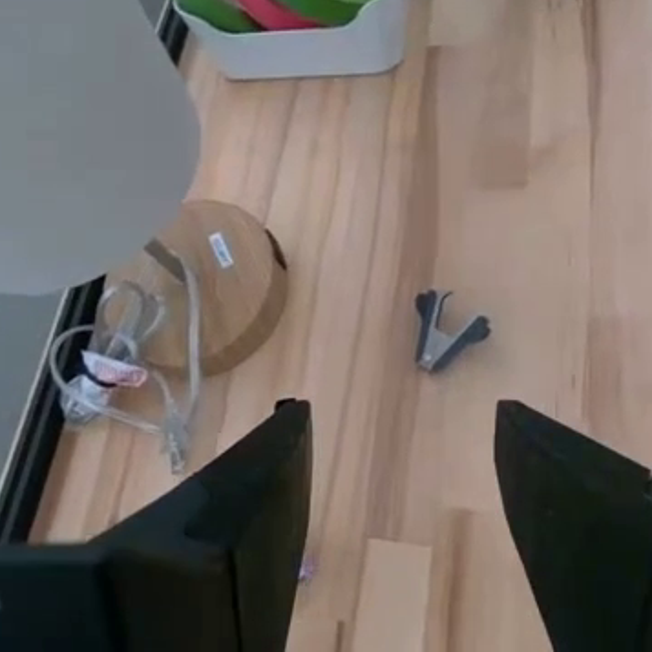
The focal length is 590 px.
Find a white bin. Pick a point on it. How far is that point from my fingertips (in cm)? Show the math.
Where the fingertips would meet: pixel (408, 432), depth: about 11.0 cm
White bin: pixel (358, 48), depth: about 50.5 cm
Ahead = object depth - fingertip depth = 50.5 - 11.0 = 39.5 cm
Right of the fingertips: about -0.6 cm
Down from the fingertips: about -26.0 cm
Distance = sqrt(ahead^2 + right^2 + down^2) = sqrt(39.5^2 + (-0.6)^2 + (-26.0)^2) = 47.3 cm
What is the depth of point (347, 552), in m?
0.385
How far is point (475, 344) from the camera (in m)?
0.420
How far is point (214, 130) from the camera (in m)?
0.547
